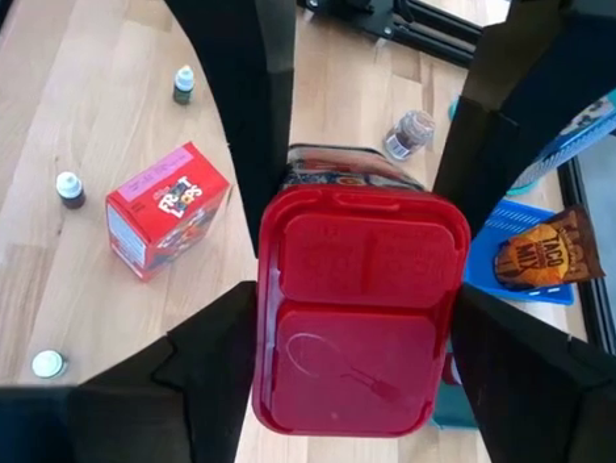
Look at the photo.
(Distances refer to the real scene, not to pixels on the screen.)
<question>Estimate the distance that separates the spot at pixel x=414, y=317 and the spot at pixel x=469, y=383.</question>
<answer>~18 millimetres.</answer>
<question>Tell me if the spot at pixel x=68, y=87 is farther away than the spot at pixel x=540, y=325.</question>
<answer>Yes.</answer>
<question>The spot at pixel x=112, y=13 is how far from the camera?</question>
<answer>~453 millimetres.</answer>
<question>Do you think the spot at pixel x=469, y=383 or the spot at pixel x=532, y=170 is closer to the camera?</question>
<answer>The spot at pixel x=469, y=383.</answer>
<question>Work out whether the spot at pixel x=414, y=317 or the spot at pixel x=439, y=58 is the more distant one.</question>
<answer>The spot at pixel x=439, y=58.</answer>
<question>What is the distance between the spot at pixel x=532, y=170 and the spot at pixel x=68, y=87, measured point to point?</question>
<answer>~538 millimetres.</answer>
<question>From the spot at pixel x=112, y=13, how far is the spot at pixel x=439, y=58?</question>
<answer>~435 millimetres.</answer>
